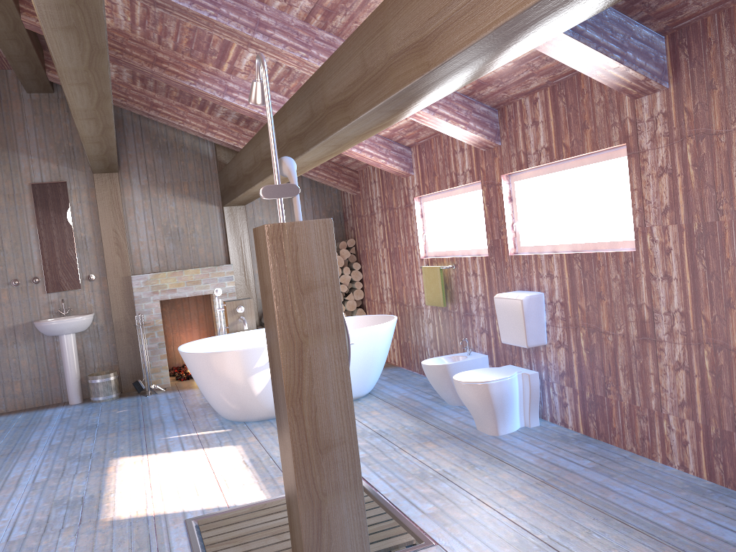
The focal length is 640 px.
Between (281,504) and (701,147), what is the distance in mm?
2787

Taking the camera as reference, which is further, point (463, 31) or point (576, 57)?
point (576, 57)

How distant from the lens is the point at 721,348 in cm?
301

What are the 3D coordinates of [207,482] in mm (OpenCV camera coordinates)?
(-1000, 1286, 3968)

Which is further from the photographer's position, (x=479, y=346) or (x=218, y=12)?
(x=479, y=346)

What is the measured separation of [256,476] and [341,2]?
2.90 metres

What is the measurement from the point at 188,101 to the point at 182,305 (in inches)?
119

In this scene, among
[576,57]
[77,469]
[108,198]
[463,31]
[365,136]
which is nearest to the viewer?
[463,31]

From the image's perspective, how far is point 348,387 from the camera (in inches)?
94.8

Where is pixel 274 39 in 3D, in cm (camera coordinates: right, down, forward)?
(-58, -148, 400)

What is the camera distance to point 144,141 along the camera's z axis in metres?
7.29

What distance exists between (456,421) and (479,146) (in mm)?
2028

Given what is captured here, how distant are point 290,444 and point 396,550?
88 centimetres

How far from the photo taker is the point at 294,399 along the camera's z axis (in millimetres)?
2337

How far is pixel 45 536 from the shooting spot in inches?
134

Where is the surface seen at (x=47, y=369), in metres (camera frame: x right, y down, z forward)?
(-3.50, 1.02, 6.96)

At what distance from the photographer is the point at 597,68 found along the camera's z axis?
3.12 m

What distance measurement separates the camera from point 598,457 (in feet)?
12.0

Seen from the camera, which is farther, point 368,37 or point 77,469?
point 77,469

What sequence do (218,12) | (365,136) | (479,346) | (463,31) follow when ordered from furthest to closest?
1. (479,346)
2. (218,12)
3. (365,136)
4. (463,31)

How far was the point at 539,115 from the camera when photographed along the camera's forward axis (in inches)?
161

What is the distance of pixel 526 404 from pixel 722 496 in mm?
1462

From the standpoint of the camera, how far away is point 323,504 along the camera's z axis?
238 cm
